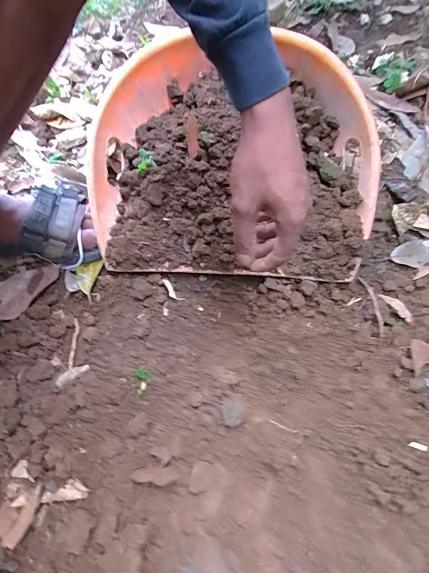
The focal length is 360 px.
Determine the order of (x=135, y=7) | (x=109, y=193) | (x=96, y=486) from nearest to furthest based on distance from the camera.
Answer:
(x=96, y=486) < (x=109, y=193) < (x=135, y=7)

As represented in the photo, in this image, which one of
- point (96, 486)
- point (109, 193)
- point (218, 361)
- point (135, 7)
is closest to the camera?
point (96, 486)

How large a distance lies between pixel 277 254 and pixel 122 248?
0.247m

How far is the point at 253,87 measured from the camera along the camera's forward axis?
0.274 meters

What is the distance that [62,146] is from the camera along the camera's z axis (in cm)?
66.9

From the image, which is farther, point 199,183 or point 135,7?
point 135,7

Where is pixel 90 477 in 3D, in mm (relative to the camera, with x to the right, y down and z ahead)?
(-146, 226, 421)

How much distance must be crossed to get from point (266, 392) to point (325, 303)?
162 millimetres

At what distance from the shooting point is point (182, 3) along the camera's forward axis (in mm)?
272

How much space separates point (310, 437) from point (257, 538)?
0.129 m

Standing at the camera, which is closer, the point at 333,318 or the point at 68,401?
the point at 68,401

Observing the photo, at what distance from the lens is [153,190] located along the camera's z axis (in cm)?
51.3

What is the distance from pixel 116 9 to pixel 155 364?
1158 millimetres

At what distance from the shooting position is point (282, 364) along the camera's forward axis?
49.3 cm

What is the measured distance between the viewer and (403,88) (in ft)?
2.278

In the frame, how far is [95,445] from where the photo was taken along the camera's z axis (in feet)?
1.426

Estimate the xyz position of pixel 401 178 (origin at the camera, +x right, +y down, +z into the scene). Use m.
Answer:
(0.325, -0.187, 0.619)

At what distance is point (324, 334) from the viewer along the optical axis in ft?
1.721

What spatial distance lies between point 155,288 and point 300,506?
33.5 cm

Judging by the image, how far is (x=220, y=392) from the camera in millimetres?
457

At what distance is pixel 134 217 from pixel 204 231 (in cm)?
10.7

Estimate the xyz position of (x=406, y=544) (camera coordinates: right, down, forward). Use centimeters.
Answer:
(22.0, 29.5, 40.6)

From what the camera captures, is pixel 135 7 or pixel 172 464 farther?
pixel 135 7
